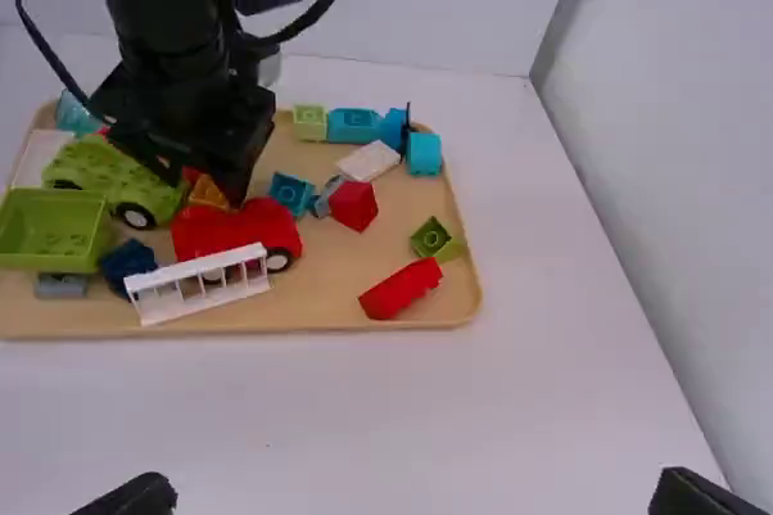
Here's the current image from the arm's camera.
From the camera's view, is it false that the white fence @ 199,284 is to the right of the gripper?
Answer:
yes
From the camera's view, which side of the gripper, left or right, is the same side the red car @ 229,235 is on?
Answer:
left
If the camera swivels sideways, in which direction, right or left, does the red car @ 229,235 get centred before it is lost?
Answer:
left
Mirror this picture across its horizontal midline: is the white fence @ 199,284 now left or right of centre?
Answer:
left
